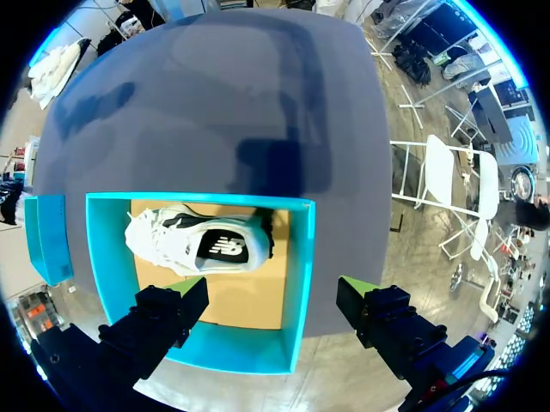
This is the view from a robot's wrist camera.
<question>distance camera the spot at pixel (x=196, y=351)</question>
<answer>Its depth is about 24.3 cm.</answer>
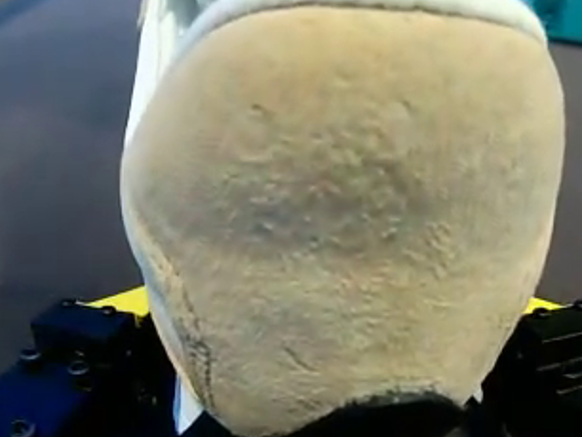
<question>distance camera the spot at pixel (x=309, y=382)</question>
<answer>Its depth is about 5.8 cm.</answer>
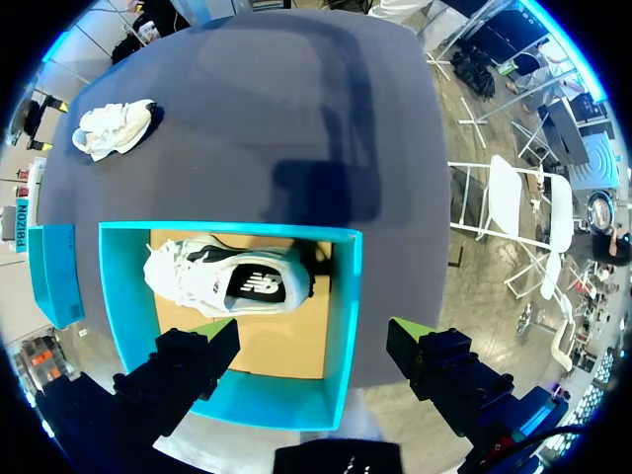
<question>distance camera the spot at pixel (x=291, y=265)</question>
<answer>Its depth is about 25.3 cm.</answer>
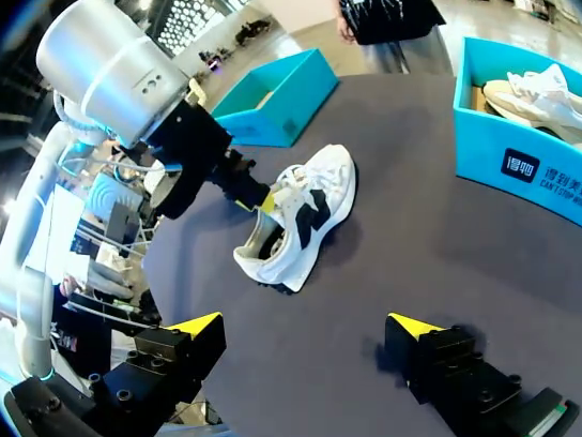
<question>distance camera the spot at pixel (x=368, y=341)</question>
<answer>Its depth is about 27.3 cm.</answer>
